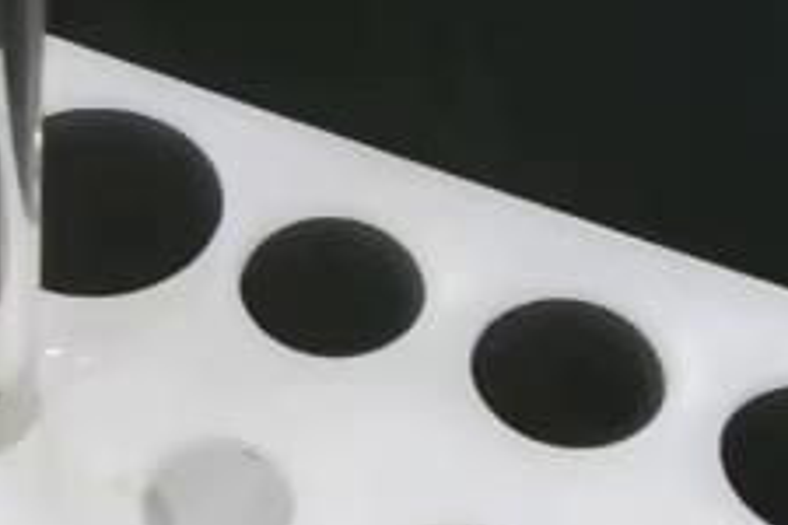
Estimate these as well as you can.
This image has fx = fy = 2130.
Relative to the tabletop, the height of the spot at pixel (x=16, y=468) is 3.4in.
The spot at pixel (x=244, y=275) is 3.3in above the tabletop.
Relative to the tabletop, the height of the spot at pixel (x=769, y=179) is 0.0in.
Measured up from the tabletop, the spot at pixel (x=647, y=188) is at 0.0in.
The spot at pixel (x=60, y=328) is 3.5in above the tabletop.
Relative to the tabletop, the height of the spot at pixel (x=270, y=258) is 3.3in.
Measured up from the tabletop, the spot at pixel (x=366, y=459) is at 3.4in.
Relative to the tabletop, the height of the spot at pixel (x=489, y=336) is 3.3in.
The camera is 11.4in above the tabletop.
